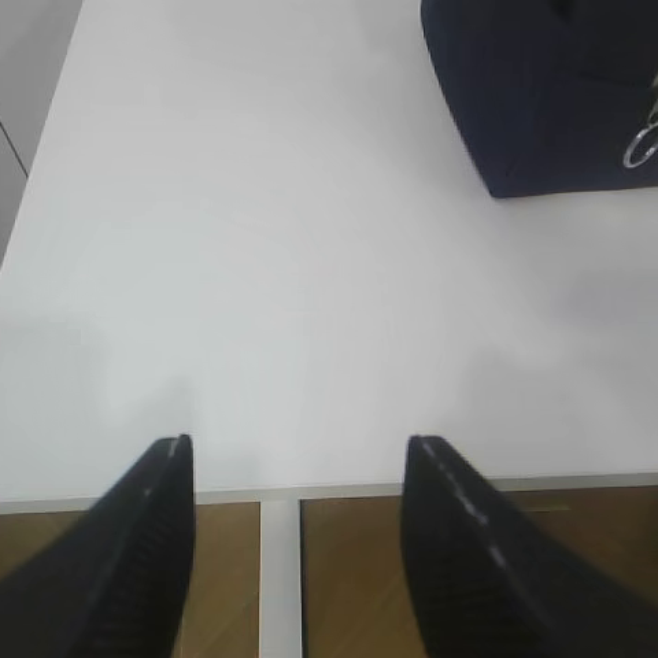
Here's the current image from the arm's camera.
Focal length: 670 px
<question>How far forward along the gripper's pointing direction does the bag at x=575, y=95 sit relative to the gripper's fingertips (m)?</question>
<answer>0.242 metres</answer>
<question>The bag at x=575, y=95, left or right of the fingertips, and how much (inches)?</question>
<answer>5.3 inches to the right</answer>
